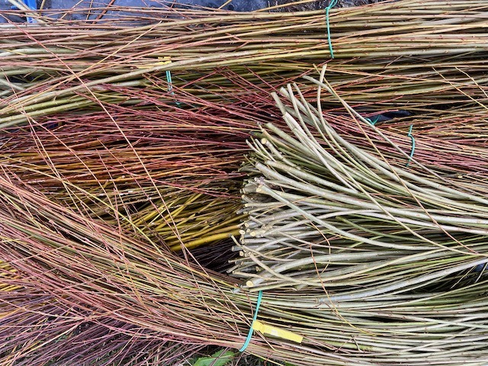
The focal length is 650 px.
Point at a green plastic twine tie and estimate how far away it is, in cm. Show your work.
Location: (253, 320)
Opposite edges: (242, 351), (261, 290)
Size in the image = √((261 - 242)² + (351 - 290)²) = 64 px
Physical size ≈ 13.9 cm
Depth = focal length × physical size / size in the image = 650 × 13.9 / 64 = 141.2 cm
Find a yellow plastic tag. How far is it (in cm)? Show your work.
Location: (276, 332)
Opposite edges: (252, 324), (302, 339)
Size in the image = √((302 - 252)² + (339 - 324)²) = 52 px
Physical size ≈ 11.1 cm
Depth = focal length × physical size / size in the image = 650 × 11.1 / 52 = 138.8 cm
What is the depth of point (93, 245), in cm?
144.9
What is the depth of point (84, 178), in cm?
156.7
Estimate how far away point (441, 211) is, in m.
1.315
